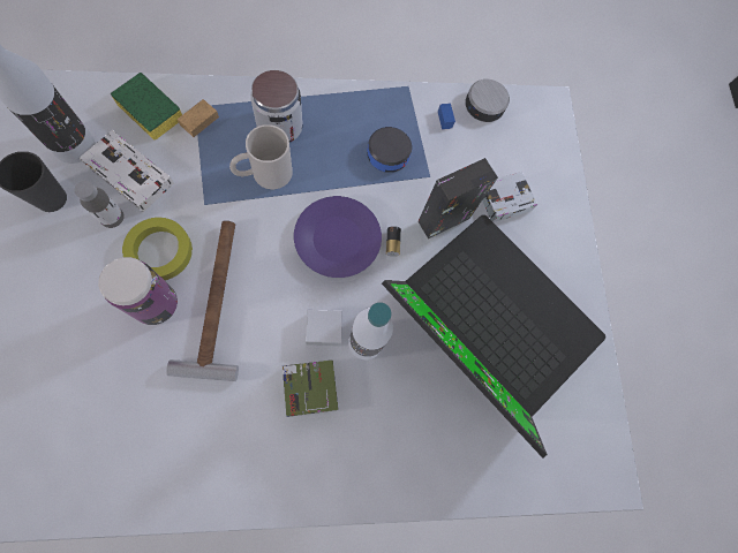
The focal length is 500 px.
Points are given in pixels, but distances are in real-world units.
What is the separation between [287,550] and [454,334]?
3.284ft

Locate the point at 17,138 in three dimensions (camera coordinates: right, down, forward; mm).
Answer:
(-655, -257, 932)

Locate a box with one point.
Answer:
(509, 197)

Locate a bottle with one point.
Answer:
(370, 331)

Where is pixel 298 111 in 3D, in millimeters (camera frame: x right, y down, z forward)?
(-129, -301, 909)

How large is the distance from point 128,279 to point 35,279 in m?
0.26

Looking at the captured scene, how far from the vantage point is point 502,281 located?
0.92 metres

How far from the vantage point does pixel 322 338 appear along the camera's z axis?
839 mm

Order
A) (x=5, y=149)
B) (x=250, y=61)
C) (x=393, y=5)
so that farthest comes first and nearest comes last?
(x=393, y=5), (x=250, y=61), (x=5, y=149)

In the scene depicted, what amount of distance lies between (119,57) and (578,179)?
1.77 metres

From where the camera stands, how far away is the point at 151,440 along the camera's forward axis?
800 mm

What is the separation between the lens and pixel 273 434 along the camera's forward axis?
81.9 centimetres

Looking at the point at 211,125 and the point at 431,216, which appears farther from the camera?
the point at 211,125

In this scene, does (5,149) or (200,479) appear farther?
(5,149)

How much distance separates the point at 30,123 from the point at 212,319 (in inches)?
16.88

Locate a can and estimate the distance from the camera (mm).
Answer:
[487,100], 1008 mm

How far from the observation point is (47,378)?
814 millimetres

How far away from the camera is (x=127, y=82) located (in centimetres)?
94.8

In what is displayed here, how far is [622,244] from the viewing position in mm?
1871

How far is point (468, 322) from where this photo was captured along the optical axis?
2.924ft
